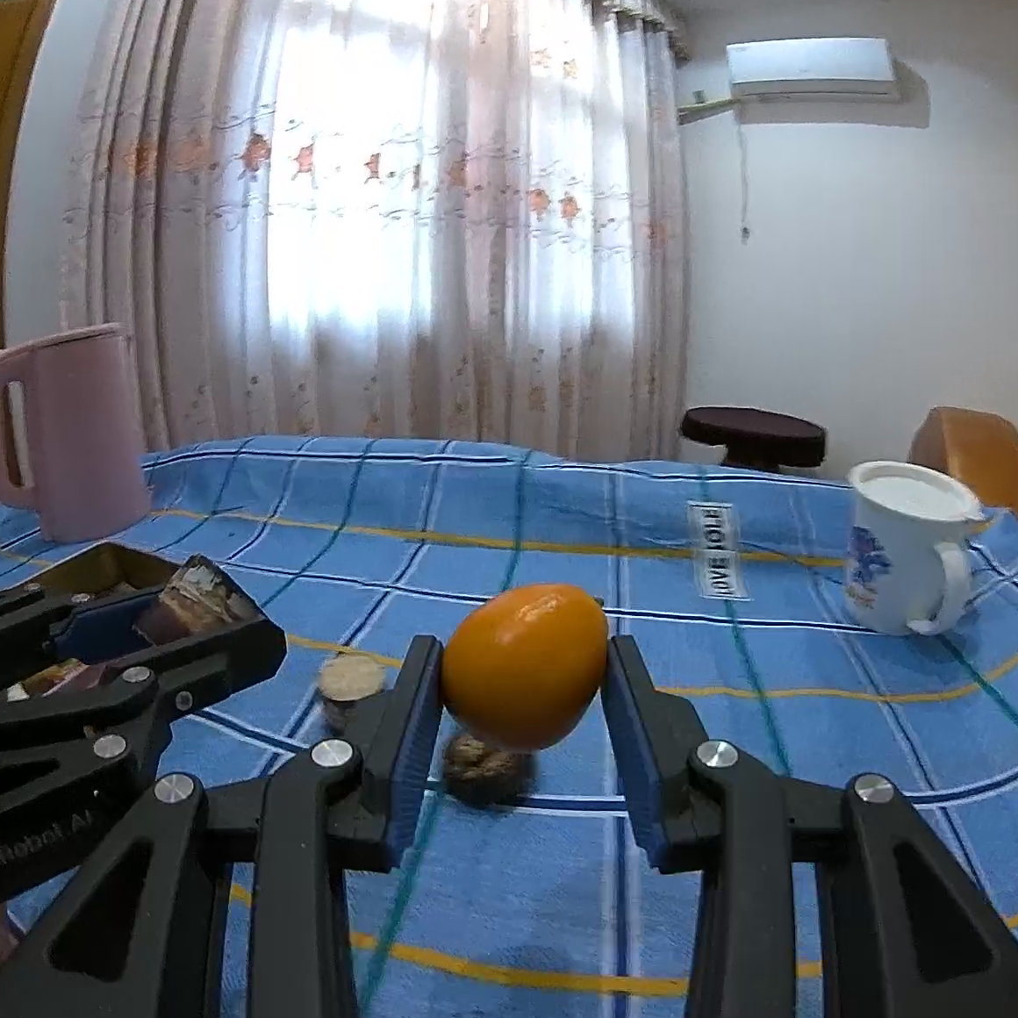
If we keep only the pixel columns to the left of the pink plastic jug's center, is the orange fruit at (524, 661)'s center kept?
no
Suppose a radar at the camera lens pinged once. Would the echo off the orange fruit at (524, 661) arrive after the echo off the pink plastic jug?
no
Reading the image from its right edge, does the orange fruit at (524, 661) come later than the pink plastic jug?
no
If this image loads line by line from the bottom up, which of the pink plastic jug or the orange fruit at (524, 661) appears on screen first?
the orange fruit
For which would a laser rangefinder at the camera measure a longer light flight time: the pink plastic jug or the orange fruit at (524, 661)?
the pink plastic jug
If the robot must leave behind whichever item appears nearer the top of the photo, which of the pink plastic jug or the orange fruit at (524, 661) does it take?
the orange fruit
